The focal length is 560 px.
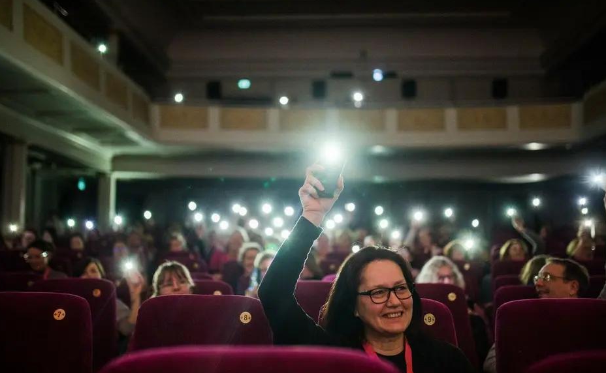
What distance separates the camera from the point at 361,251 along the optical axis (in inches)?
74.2

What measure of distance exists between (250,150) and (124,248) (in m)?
6.34

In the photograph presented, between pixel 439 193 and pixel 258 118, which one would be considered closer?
pixel 258 118

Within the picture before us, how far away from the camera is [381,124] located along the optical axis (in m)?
14.4

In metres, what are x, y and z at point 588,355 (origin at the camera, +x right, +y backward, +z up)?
(0.55, -1.07, -0.32)

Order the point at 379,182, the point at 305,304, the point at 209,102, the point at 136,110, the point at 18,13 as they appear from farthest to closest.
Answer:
the point at 379,182 > the point at 209,102 > the point at 136,110 > the point at 18,13 > the point at 305,304

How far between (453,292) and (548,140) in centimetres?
1204

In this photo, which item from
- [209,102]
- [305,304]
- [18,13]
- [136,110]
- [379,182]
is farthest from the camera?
[379,182]

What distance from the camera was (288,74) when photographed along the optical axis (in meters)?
17.8

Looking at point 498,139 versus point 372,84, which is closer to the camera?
point 498,139

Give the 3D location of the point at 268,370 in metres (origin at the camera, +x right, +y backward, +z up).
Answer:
(-0.06, -0.91, -0.30)

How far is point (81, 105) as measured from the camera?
9856 millimetres

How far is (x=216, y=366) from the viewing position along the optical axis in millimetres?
911

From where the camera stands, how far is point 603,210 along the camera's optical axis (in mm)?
14966

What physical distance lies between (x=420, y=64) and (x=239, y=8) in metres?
5.83

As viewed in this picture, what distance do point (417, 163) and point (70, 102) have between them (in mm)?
9780

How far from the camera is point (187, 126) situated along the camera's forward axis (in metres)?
14.0

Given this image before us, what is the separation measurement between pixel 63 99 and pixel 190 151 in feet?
18.5

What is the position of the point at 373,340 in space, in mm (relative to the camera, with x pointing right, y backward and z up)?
(231, -1821, -501)

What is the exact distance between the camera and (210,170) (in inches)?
626

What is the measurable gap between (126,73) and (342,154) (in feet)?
50.4

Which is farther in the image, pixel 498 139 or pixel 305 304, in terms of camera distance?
pixel 498 139

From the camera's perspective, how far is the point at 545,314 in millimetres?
2132
